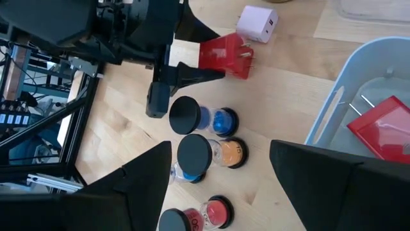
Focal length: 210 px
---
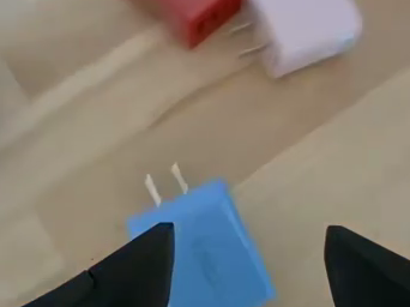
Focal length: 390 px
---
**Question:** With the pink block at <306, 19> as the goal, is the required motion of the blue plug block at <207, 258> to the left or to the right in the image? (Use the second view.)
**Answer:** right

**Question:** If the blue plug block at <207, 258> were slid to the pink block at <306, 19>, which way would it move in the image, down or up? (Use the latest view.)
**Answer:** up

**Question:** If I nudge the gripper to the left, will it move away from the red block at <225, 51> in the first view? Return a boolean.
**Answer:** true

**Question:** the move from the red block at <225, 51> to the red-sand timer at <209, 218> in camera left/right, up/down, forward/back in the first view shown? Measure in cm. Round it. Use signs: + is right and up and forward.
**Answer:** -2, -23, 1

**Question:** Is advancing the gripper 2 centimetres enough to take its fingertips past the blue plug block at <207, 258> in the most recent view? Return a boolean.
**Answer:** false

